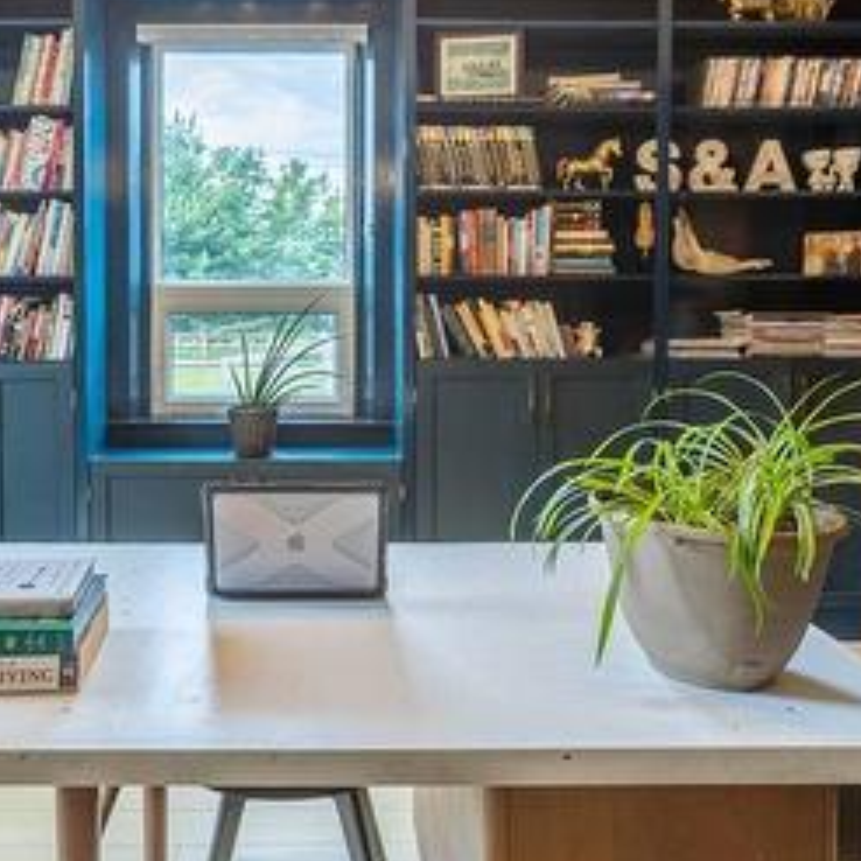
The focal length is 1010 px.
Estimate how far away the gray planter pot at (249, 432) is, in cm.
342.2
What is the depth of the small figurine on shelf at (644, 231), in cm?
360.5
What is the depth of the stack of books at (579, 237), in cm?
357.2
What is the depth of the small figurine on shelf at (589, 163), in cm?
362.3
